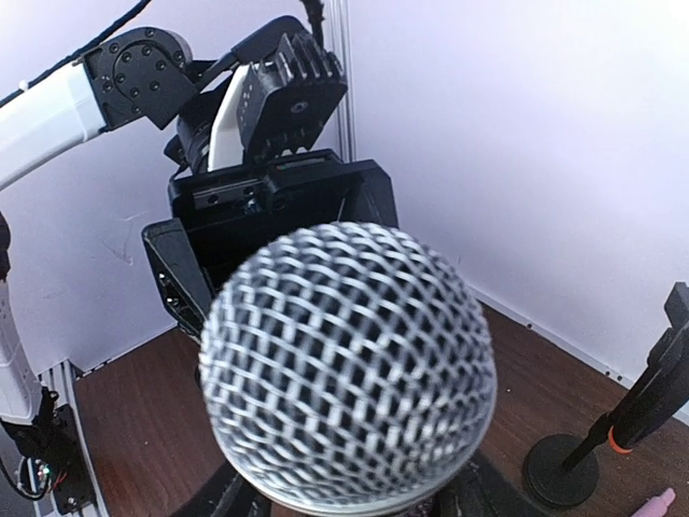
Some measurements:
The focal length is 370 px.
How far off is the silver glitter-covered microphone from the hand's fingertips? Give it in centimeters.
Around 5.6 centimeters.
